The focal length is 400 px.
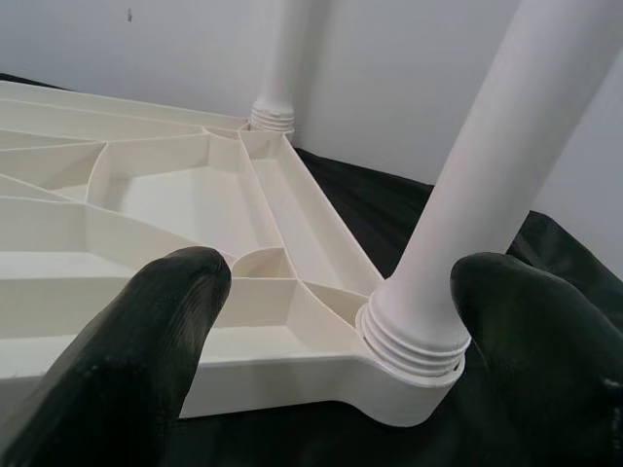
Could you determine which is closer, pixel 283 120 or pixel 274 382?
pixel 274 382

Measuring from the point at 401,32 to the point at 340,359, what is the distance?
39.4cm

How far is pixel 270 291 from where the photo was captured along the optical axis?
0.214 m

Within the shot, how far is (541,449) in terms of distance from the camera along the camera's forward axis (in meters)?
0.067

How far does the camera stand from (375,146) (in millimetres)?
492

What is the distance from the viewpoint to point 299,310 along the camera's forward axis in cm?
21.8

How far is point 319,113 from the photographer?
1.571 feet

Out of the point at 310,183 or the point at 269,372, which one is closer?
the point at 269,372

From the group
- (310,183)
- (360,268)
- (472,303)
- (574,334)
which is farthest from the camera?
(310,183)

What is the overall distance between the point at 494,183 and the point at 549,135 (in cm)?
2.9

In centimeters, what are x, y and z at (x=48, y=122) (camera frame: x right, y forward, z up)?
(-22.2, 33.2, 9.0)

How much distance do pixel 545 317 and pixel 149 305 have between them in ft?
0.228

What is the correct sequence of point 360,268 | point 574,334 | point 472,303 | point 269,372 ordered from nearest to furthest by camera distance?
point 574,334, point 472,303, point 269,372, point 360,268

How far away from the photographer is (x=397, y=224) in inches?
15.23

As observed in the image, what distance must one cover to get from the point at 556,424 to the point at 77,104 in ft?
1.337

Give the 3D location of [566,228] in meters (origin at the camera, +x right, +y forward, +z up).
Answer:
(0.330, 0.506, 0.001)

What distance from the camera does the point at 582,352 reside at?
62 millimetres

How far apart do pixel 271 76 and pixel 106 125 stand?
0.194 metres

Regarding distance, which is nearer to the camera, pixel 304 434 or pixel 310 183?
pixel 304 434

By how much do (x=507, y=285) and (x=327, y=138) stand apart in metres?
0.428

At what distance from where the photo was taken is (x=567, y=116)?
0.162 m

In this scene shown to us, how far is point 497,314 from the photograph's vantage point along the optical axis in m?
0.081

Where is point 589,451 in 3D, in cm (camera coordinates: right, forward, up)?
(4.2, 5.9, -3.3)
